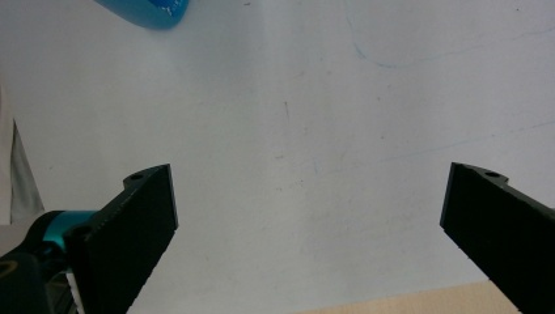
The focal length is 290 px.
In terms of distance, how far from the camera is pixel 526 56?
0.727ft

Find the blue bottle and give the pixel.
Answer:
[147,12]

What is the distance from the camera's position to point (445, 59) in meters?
0.225

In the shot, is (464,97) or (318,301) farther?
(318,301)

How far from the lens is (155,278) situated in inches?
10.19

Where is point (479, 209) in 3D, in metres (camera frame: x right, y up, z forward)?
(0.061, -0.016, 0.084)

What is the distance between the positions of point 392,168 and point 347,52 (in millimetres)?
101

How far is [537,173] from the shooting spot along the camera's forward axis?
23.1 centimetres

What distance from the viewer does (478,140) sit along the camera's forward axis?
0.231m

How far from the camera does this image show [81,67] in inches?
9.47

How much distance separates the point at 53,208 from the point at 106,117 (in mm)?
100

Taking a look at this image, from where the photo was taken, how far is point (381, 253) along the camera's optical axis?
245 millimetres

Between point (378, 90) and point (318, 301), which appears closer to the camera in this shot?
point (378, 90)

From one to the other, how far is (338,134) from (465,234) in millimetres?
152

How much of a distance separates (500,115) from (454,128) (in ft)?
0.121

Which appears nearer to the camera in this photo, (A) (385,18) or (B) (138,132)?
(A) (385,18)

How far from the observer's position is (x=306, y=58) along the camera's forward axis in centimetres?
23.0

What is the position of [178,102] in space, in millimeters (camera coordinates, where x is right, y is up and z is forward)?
(-83, 45, 240)
